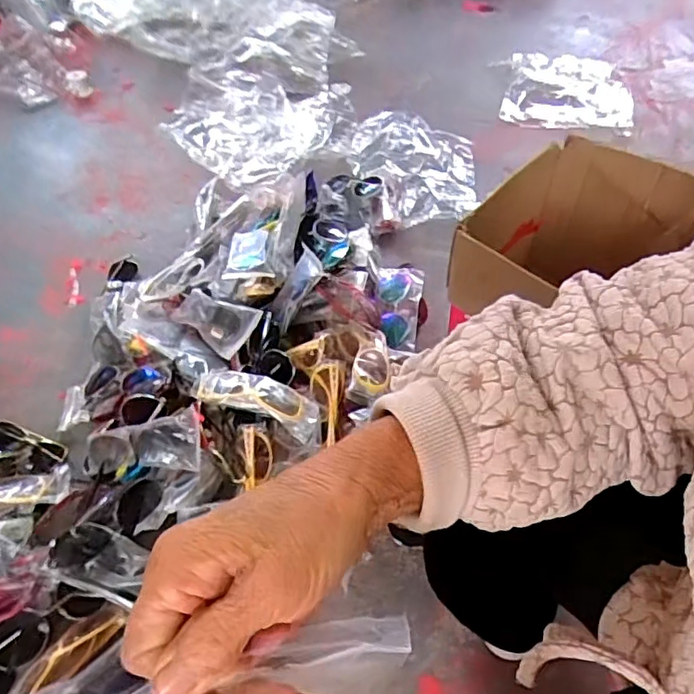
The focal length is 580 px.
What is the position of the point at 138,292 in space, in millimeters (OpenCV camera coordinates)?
(-329, -86, 963)

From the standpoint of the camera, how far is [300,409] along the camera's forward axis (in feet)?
2.61

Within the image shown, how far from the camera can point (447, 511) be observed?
26.7 cm

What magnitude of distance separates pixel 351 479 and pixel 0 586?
25.69 inches

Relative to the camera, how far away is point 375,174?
1.16 m

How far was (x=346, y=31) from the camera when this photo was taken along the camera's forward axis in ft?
5.47

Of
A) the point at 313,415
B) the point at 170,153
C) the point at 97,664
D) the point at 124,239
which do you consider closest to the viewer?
the point at 97,664

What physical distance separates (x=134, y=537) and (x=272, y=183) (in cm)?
65.0

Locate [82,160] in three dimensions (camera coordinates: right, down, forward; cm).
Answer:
(-54.9, -38.9, 128.6)

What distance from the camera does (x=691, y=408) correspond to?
0.849 ft

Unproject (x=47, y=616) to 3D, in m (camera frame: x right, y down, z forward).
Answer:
(-0.348, 0.317, 0.704)

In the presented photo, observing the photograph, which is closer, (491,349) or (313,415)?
(491,349)

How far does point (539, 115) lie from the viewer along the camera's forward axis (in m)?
1.36

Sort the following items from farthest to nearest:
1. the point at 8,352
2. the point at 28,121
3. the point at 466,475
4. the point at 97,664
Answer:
the point at 28,121 → the point at 8,352 → the point at 97,664 → the point at 466,475

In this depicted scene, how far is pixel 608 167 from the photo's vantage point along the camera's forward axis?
85.2cm

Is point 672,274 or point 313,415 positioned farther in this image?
point 313,415

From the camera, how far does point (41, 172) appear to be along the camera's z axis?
1.27m

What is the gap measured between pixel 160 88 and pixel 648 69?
1338mm

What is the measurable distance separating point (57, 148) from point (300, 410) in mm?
921

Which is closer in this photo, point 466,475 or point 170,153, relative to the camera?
point 466,475

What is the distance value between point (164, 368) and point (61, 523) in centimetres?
24.0

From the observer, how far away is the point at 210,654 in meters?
0.20

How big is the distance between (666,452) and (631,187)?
2.302 ft
